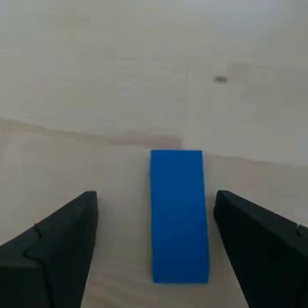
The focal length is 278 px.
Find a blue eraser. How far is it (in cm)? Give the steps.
Position in the image: (180, 215)
Endpoints: (178, 151), (180, 283)
Size in the image = √((180 - 178)² + (283 - 151)²) = 132 px
Actual size ≈ 4.8 cm
Distance from the camera = focal length · actual size / size in the image = 278 · 4.8 / 132 = 10.1 cm
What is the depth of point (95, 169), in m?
0.11
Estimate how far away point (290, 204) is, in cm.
11.0
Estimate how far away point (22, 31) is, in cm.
13.2
